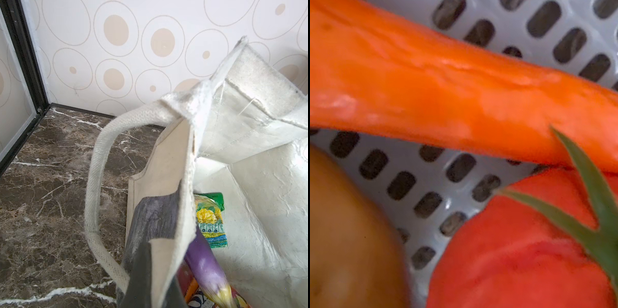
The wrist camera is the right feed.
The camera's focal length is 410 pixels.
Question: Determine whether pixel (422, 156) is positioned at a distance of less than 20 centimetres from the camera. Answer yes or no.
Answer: yes

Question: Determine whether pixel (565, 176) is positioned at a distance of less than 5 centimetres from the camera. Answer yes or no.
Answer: no

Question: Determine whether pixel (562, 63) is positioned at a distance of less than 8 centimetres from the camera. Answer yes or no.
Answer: no

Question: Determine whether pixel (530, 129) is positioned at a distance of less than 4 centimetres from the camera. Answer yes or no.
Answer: no

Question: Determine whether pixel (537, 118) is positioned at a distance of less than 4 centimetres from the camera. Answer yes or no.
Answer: no

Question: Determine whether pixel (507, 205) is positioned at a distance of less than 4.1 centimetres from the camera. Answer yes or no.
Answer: no

